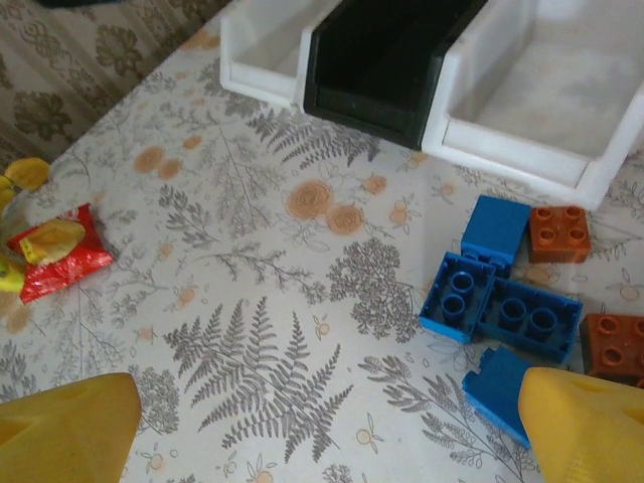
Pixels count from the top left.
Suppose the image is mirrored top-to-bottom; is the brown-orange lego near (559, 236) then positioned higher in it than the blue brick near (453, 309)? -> no
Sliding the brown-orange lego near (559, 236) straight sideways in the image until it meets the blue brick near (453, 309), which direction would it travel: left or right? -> left
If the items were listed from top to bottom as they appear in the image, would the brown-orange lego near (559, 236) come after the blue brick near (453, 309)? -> no
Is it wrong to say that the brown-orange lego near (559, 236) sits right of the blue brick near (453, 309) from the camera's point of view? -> no
